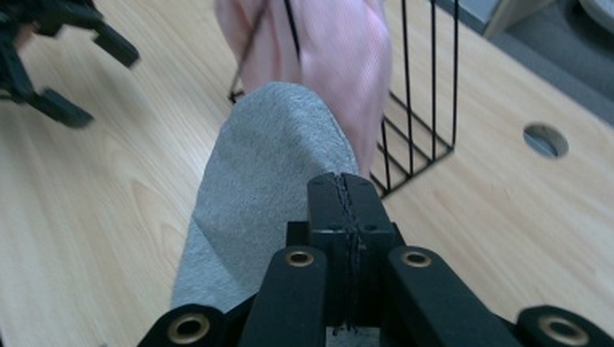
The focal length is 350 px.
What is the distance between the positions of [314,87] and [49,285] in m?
0.253

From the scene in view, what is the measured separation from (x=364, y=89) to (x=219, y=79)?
232mm

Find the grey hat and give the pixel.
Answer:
(266,187)

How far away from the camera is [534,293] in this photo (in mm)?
292

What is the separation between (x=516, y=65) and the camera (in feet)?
1.478

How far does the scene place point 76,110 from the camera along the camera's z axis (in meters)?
0.278

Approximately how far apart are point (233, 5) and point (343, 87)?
0.318ft

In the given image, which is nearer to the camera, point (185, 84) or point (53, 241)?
point (53, 241)

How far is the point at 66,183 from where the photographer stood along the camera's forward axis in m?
0.316

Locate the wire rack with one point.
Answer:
(418,90)

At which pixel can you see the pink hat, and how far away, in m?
(330, 52), 0.208 m

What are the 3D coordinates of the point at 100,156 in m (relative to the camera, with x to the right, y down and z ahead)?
(-0.198, -0.016, 0.334)

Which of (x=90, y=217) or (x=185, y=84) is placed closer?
(x=90, y=217)

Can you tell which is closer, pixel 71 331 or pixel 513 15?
pixel 71 331

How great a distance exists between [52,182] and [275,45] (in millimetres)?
245

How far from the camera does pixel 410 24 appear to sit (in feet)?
1.579

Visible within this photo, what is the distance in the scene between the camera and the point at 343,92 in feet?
0.724

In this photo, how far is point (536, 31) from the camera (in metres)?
1.478

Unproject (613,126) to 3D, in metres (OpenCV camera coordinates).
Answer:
(1.065, -0.165, 1.206)

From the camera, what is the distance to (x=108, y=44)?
13.07 inches
